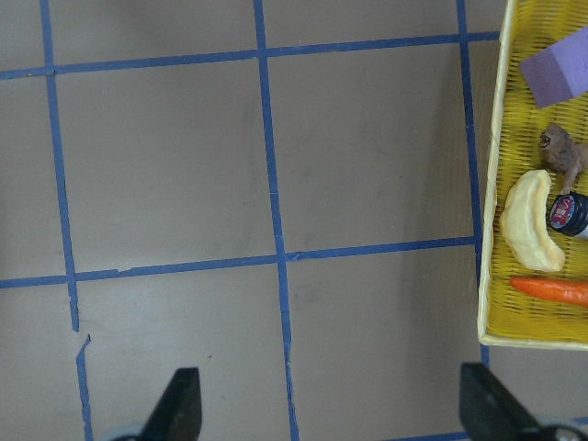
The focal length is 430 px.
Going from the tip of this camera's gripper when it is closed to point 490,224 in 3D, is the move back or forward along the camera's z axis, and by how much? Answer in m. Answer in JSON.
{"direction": "forward", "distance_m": 0.283}

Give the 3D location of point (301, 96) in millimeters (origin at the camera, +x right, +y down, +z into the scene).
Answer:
(8, -146, 495)

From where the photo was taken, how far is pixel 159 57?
48.7 cm

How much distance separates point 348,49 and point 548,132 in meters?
0.241

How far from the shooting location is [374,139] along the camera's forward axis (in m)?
0.500

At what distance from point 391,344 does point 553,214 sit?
238mm

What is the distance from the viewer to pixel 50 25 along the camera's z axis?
48.2 centimetres

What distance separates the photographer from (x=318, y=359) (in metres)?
0.509

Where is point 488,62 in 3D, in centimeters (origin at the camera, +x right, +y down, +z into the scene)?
(22.7, -18.7, 50.0)

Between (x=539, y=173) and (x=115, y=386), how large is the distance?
54.1 cm

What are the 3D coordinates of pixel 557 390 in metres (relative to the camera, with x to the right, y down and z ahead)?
(0.322, 0.207, 0.521)

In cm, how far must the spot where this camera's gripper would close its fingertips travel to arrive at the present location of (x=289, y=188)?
35.3

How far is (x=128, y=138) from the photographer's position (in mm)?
491

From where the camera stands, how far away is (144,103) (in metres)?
0.489

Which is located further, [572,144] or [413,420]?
[413,420]

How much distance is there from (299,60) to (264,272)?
250mm

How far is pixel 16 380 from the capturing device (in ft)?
1.637

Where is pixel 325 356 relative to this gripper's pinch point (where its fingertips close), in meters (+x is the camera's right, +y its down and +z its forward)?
(0.024, 0.102, 0.349)

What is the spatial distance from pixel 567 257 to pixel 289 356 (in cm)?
34.5

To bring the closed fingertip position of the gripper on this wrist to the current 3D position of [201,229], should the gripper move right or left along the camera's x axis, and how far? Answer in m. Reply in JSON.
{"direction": "left", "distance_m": 0.121}

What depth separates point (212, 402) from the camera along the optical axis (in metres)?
0.507

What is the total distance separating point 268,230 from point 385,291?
15.7cm

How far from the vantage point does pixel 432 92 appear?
50.0 centimetres
